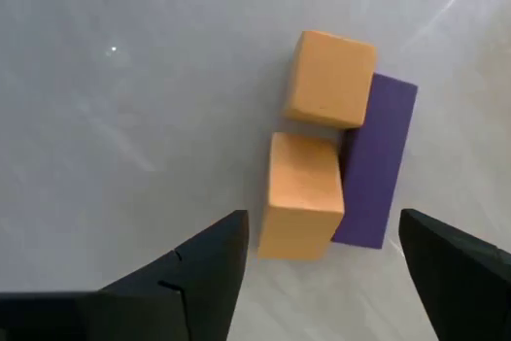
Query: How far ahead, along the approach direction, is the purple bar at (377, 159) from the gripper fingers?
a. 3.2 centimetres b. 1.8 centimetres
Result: a. 3.2 centimetres
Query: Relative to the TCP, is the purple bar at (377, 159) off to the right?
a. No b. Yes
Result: b. Yes
